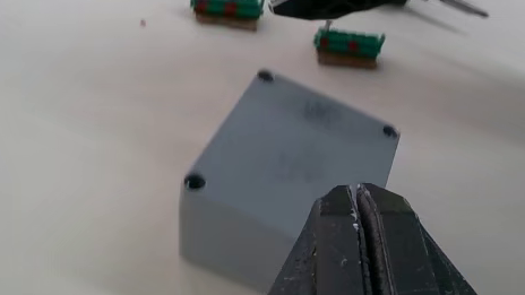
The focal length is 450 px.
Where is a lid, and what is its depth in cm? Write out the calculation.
Location: (308, 128)
Opposite edges: (220, 273), (340, 102)
Size in the image = √((340 − 220)² + (273 − 102)²) = 209 px
Actual size ≈ 8.8 cm
Depth = focal length × actual size ÷ size in the image = 450 × 8.8 ÷ 209 = 18.9 cm
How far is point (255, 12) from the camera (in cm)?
29.2
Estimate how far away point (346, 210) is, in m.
0.08
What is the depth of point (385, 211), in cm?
7.8
